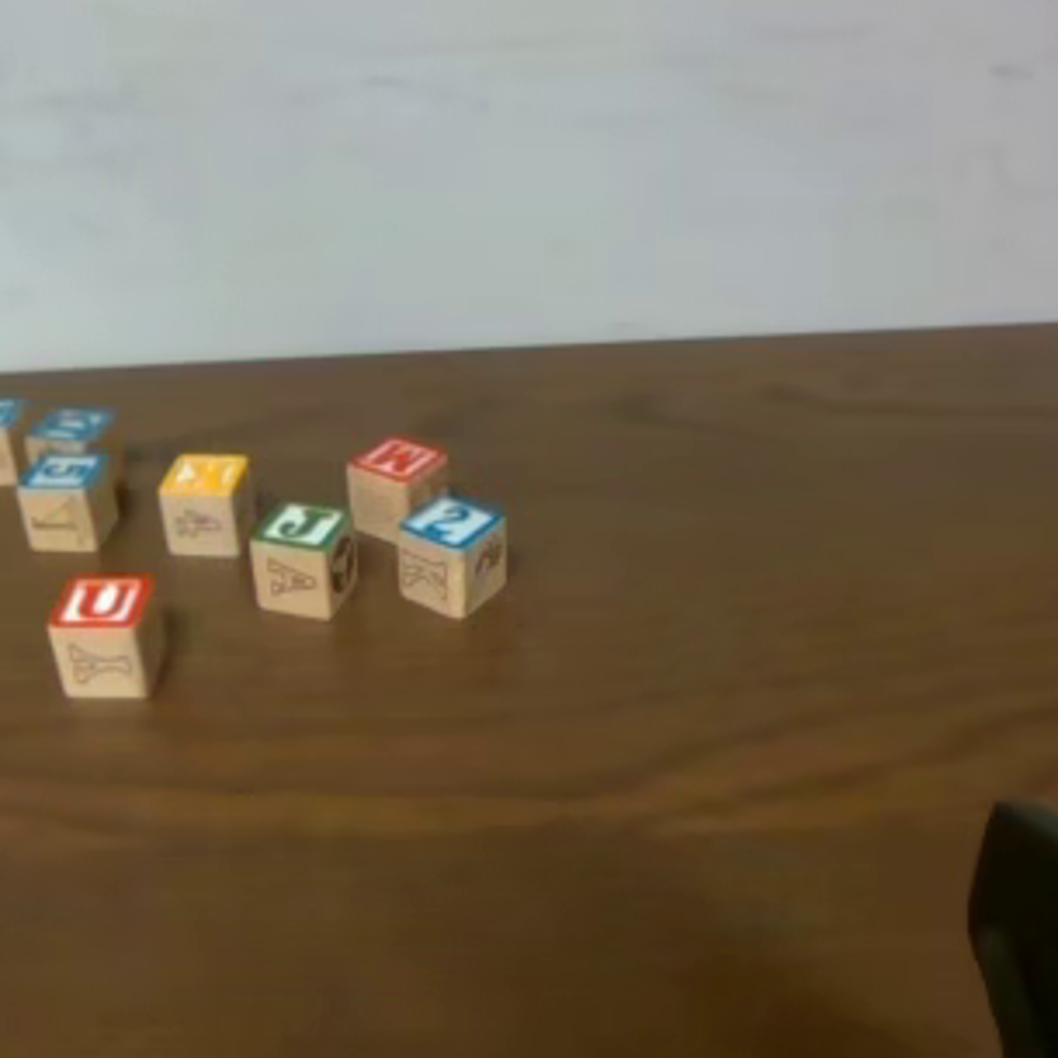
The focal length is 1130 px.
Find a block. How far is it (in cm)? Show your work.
Pixel: (105, 629)
Edges: (105, 577), (105, 695)
Span in the image = 695 - 577 = 118 px
Real span ≈ 4.0 cm
Distance from the camera = focal length · real span / span in the image = 1130 · 4.0 / 118 = 38.3 cm
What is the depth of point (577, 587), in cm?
42.3
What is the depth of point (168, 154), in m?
0.571
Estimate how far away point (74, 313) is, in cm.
61.8
